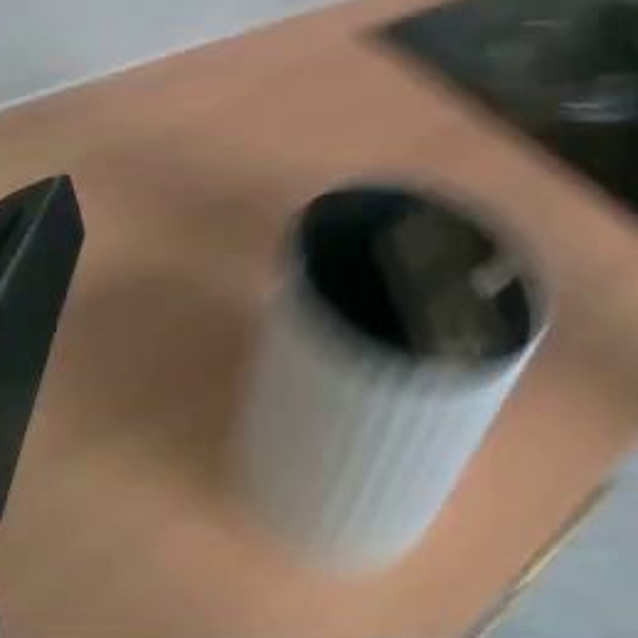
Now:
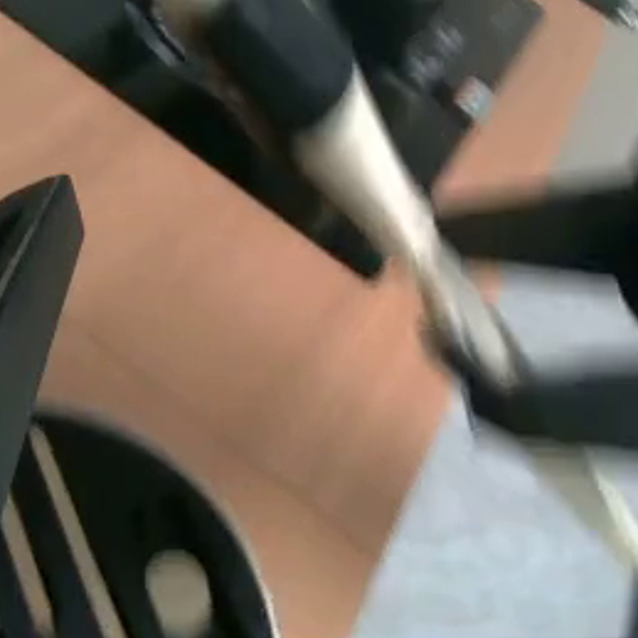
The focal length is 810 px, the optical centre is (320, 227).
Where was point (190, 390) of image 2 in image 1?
hidden
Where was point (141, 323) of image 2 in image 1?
hidden
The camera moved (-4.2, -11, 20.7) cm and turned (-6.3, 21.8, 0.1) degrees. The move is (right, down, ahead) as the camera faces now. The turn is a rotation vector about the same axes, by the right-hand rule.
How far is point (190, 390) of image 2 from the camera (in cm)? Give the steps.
Same point in image 1: hidden, so can't triangulate
Depth by eye ~ 43.8 cm
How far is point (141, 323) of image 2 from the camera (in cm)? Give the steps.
Same point in image 1: hidden, so can't triangulate
Depth by eye ~ 44.7 cm
